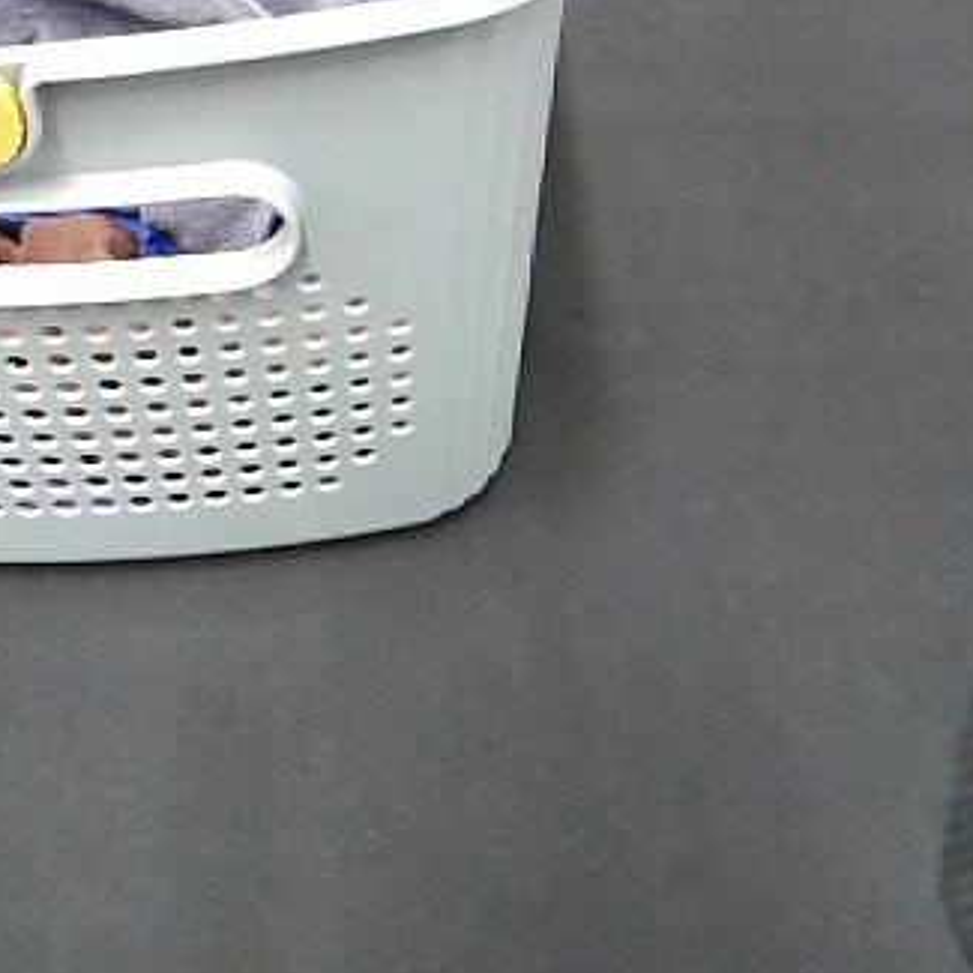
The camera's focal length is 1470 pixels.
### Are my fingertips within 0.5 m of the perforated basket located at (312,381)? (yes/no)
Yes.

